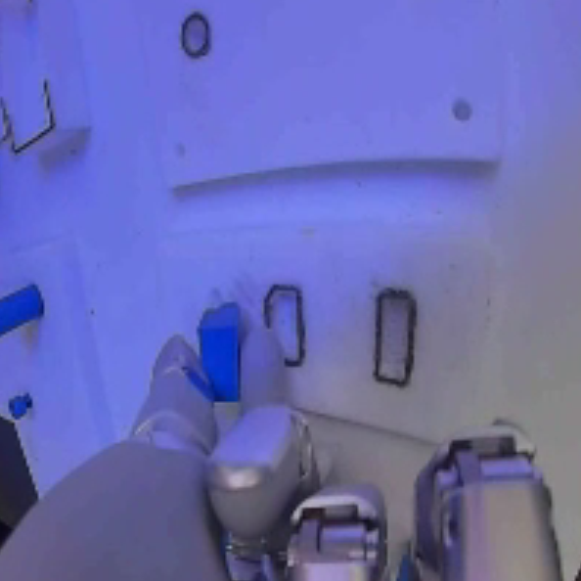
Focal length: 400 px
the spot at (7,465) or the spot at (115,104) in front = The spot at (115,104).
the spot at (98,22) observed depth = 15 cm.
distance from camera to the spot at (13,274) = 21 cm.
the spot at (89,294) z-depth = 19 cm.
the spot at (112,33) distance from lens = 15 cm.
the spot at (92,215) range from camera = 18 cm.
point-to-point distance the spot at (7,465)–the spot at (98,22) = 35 cm.
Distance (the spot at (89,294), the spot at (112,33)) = 11 cm.
